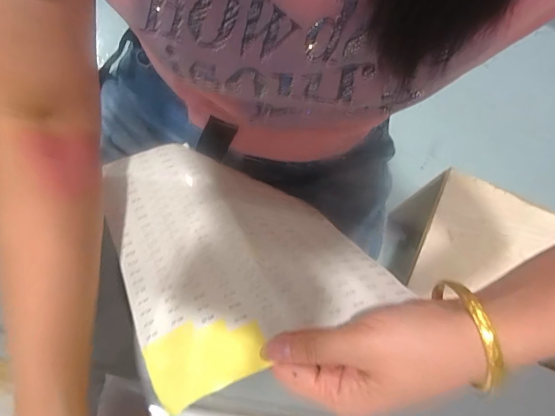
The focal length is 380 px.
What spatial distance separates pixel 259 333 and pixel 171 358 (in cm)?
6.0

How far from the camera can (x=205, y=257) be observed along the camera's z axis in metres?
0.289

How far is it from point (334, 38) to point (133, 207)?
21.3cm

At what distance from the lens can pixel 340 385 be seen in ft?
0.718

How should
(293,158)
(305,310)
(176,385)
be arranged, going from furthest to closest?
(293,158)
(305,310)
(176,385)

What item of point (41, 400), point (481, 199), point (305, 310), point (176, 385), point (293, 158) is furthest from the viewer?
point (481, 199)

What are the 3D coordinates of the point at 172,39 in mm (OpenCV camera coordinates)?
(-68, -108, 243)

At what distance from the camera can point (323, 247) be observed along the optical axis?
31.6cm

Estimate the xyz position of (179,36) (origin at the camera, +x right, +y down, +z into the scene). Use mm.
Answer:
(-62, -108, 238)

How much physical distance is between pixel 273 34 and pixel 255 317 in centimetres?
18.0

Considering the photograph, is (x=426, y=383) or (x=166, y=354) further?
(x=166, y=354)

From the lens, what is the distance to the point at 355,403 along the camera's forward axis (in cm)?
21.2

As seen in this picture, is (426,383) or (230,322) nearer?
(426,383)

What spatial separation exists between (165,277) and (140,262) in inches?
1.23

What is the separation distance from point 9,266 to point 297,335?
0.586ft

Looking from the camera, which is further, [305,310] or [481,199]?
[481,199]

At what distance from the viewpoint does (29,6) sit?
0.203 metres

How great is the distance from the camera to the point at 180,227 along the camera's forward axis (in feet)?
1.029

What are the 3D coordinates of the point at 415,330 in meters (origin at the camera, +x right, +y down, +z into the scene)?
(0.072, 0.065, 0.212)

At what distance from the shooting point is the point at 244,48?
242 millimetres

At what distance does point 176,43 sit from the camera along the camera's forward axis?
244 millimetres

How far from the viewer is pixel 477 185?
79.0cm

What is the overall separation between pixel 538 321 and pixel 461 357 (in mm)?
49
